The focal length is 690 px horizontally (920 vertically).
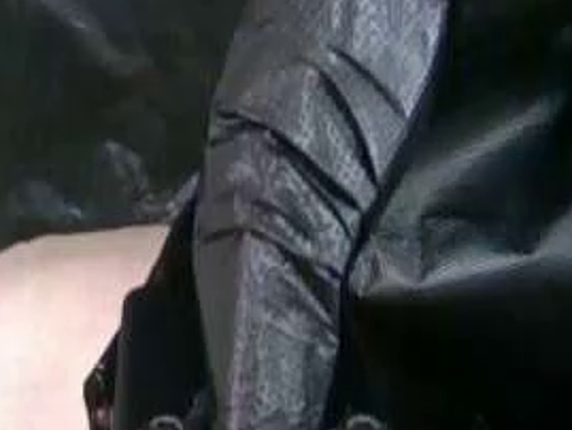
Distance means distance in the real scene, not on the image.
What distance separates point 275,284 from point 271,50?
2.8 cm

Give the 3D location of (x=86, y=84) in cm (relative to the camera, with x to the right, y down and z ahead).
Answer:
(-9.9, -4.8, 33.4)

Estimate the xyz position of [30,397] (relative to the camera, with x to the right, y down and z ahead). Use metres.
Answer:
(-0.152, 0.082, 0.393)

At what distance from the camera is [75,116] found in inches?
13.26

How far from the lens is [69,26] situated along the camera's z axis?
1.033 feet

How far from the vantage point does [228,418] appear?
0.094 metres

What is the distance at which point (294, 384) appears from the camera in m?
0.097

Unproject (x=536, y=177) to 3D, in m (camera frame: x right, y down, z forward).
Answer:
(0.054, -0.006, 0.167)

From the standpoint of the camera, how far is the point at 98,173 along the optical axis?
0.360 m

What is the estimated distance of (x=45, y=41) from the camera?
30.8 cm

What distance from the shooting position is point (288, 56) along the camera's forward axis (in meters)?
0.110

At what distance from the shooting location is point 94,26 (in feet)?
1.065

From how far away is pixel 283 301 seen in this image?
0.332 feet
